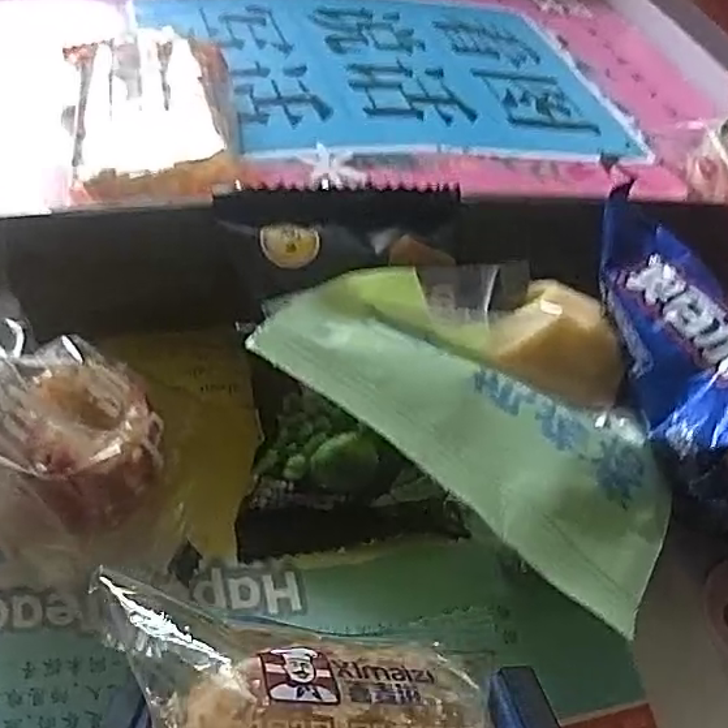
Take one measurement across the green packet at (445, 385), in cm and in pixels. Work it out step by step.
Real span ~ 7.8 cm
Edge pixels: (318, 286), (658, 552)
Span in the image = sqrt((658 - 318)**2 + (552 - 286)**2) = 432 px
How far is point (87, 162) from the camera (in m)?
0.159
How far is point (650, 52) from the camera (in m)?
0.307
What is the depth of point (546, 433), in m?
0.137
